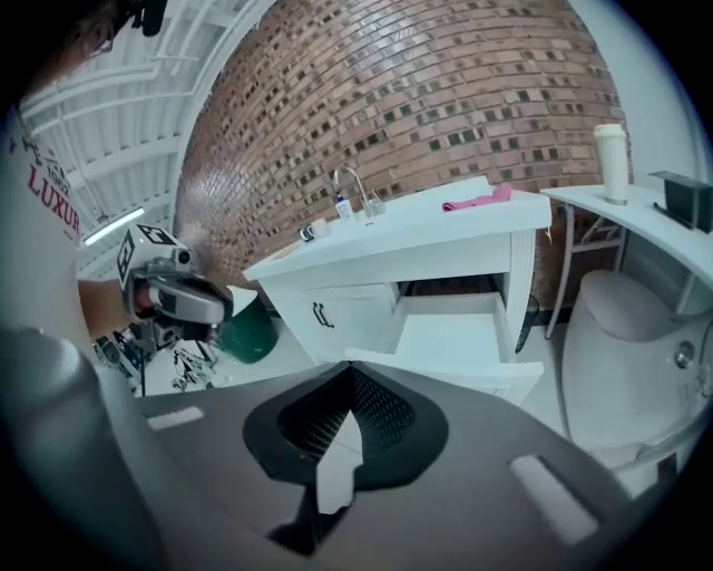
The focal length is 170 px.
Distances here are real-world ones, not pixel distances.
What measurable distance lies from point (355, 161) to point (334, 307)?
2.694ft

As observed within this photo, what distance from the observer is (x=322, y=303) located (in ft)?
2.064

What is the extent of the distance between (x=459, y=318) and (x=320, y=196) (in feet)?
3.482

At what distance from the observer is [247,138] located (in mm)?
1029

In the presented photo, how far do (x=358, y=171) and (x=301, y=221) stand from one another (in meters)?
0.588

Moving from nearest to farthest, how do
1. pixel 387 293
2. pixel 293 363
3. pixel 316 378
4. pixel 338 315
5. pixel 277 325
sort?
pixel 316 378
pixel 387 293
pixel 338 315
pixel 293 363
pixel 277 325

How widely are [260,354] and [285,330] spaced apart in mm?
359

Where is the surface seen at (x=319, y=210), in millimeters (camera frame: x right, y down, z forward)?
(-260, -474, 1117)

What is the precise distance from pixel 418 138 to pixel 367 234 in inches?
28.16

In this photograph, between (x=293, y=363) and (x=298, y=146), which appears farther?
(x=293, y=363)

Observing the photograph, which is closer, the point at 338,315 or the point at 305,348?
the point at 338,315

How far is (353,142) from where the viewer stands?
2.622 feet

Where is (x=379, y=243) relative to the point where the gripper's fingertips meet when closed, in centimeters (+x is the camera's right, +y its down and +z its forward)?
(5.9, -13.1, 26.8)

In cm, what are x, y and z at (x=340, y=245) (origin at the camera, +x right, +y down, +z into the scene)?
(-4.1, -8.2, 42.5)

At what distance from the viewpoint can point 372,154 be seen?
0.800 m

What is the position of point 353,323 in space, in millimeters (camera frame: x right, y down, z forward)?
(-9, 169, 604)

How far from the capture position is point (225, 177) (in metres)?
1.358

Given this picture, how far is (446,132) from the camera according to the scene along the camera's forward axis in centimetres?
59.6

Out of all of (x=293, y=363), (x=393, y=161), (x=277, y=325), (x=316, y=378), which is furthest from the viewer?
(x=277, y=325)

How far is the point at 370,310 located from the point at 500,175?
0.881 metres

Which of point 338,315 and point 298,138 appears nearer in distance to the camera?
point 338,315

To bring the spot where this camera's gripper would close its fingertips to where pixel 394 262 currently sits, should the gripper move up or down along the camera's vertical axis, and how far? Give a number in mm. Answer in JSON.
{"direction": "up", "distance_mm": 91}

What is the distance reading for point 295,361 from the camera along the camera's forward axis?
4.132ft

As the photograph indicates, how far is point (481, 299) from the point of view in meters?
0.389

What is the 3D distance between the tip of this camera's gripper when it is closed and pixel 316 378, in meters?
0.030

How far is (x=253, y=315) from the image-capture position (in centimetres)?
135.5

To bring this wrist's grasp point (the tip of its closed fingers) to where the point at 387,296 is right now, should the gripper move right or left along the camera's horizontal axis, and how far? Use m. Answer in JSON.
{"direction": "right", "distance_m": 0.094}
